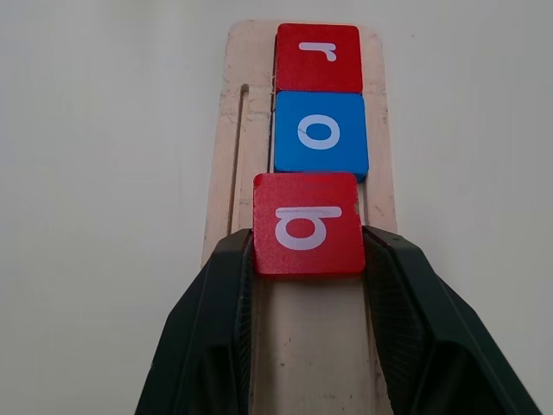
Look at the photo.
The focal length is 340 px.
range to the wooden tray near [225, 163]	11.7 cm
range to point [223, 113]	12.4 cm
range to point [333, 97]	11.5 cm
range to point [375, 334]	8.4 cm
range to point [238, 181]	11.4 cm
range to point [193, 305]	6.7 cm
